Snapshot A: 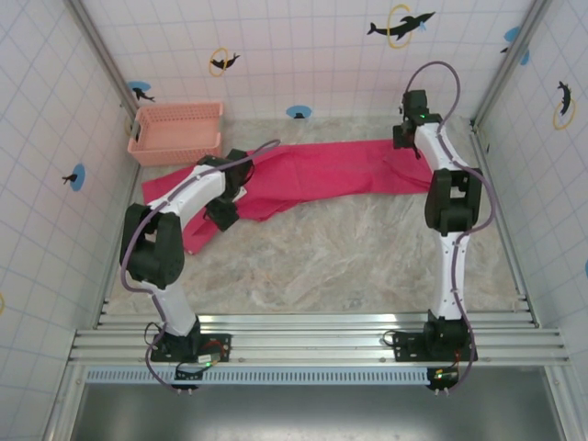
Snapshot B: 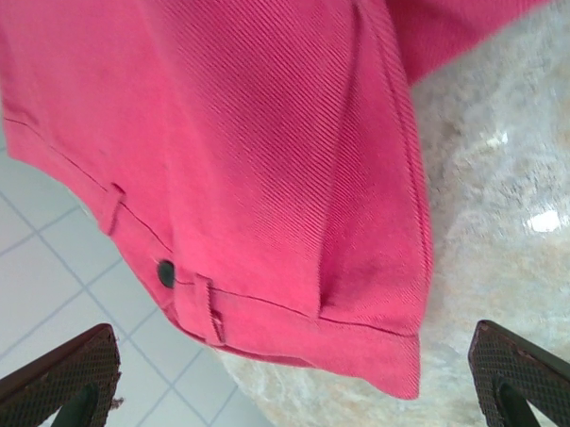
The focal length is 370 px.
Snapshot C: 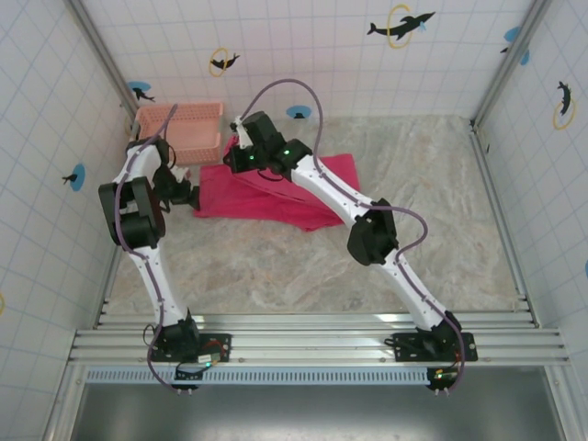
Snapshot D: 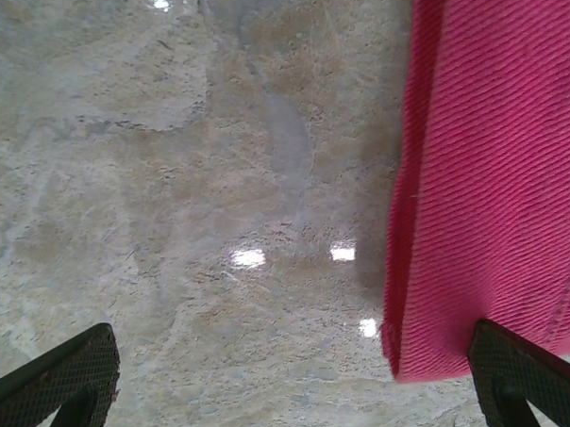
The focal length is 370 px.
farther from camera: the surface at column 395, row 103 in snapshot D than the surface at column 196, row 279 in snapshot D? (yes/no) no
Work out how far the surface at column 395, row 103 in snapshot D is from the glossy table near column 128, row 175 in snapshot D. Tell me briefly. It's about 2.7 inches.
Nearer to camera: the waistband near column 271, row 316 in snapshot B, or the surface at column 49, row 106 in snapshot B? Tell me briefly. It looks like the waistband near column 271, row 316 in snapshot B is nearer.
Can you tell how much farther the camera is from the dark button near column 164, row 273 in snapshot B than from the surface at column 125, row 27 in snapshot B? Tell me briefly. Roughly 3.2 inches farther from the camera.
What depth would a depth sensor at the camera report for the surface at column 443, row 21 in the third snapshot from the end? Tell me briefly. About 4.2 inches from the camera.
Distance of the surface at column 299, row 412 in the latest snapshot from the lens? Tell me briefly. Around 5.8 inches.
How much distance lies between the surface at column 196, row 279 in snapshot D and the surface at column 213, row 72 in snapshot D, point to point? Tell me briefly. 2.3 inches
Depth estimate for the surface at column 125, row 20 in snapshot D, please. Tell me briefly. Roughly 3.0 inches.
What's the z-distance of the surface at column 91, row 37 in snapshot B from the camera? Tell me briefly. Estimated at 7.6 inches.
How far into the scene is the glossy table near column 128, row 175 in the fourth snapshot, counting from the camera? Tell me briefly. Roughly 3.7 inches from the viewpoint.
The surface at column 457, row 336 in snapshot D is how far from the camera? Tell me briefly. That's 3.9 inches.
